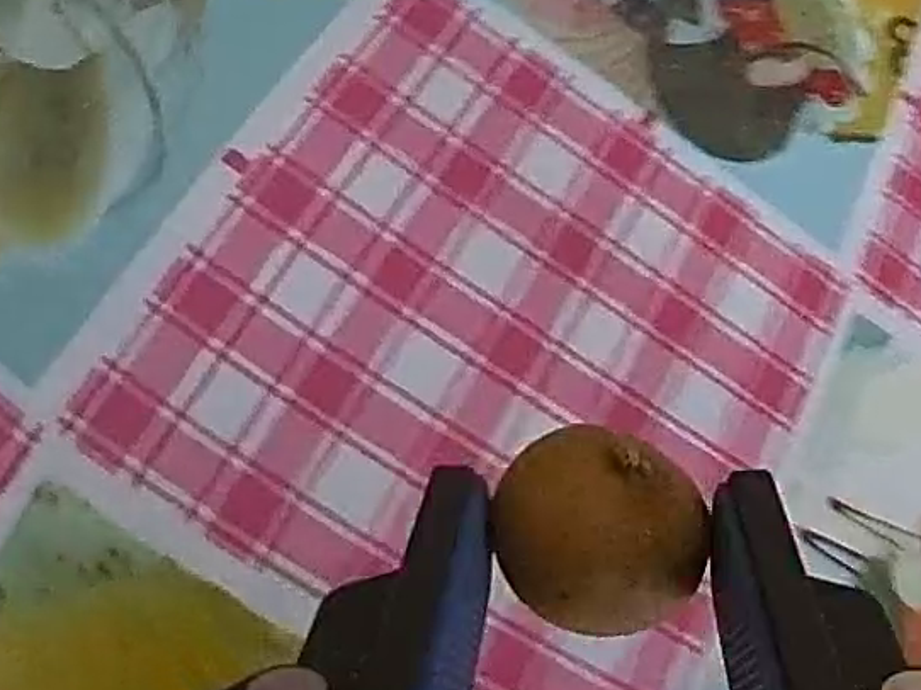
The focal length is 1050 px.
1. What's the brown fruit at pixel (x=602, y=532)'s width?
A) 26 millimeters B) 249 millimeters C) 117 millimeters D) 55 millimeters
A)
